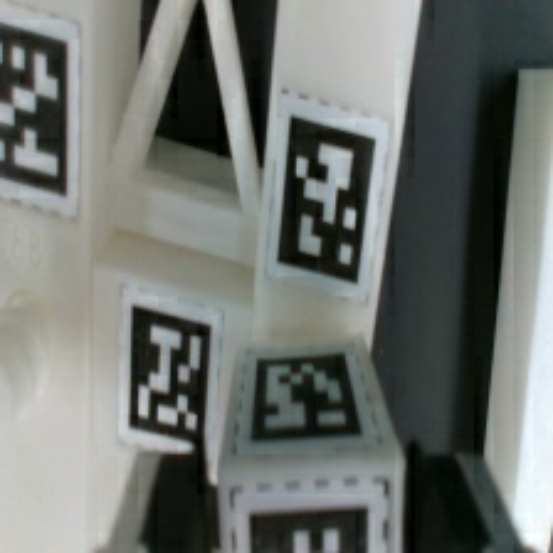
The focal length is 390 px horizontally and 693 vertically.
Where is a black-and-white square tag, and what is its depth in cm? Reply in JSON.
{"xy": [329, 176], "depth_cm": 8.9}
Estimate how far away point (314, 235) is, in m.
0.092
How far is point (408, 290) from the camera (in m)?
0.199
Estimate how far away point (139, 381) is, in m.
0.101
